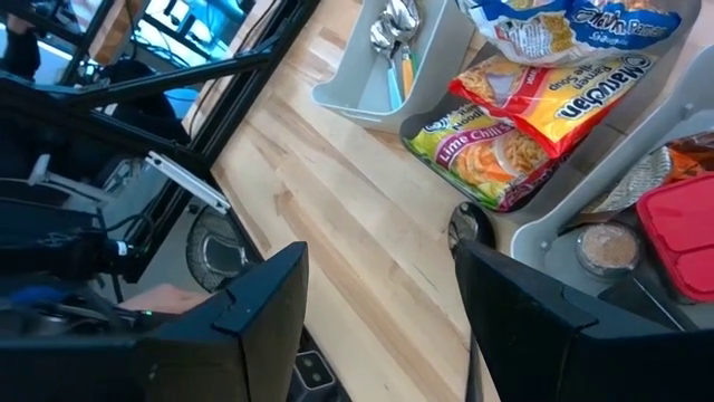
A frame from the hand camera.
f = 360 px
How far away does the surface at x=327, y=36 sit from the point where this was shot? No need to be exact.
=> 22 inches
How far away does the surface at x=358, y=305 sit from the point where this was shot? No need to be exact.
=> 16 inches
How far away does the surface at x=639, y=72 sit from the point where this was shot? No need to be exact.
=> 11 inches
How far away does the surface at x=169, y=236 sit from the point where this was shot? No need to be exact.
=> 28 inches
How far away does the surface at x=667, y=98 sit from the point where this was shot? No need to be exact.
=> 10 inches
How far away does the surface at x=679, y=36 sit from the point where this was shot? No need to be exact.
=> 10 inches
